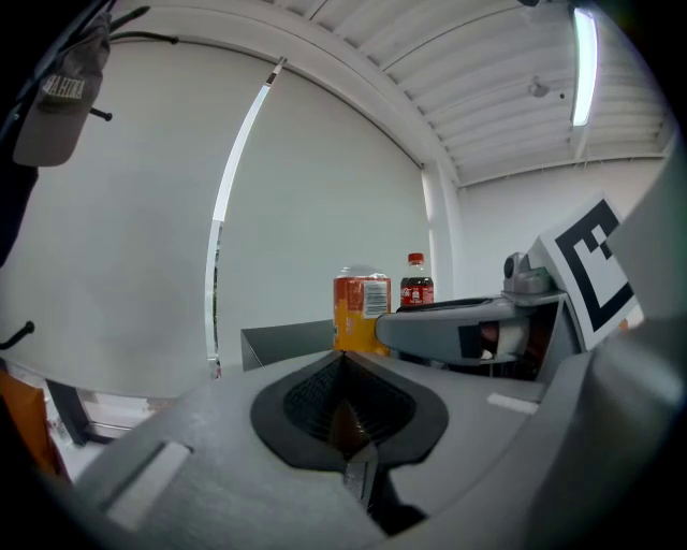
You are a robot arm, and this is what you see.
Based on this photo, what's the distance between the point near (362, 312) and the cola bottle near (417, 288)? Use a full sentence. From the point near (362, 312) to the cola bottle near (417, 288) it is 15.4 cm.
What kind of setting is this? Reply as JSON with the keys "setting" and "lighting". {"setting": "indoor room", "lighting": "ceiling tube light and daylight"}
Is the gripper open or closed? It looks open.
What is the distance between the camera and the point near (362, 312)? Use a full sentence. The depth at the point near (362, 312) is 15.5 cm.
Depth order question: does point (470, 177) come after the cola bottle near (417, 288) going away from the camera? yes
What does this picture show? A wide-angle view from a gripper shows an orange and yellow can and a red-capped bottle of dark drink, with pale blinds, a hanging cap and a black-and-white marker around them.
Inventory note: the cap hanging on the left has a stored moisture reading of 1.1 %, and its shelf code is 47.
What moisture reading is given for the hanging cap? 1.1 %
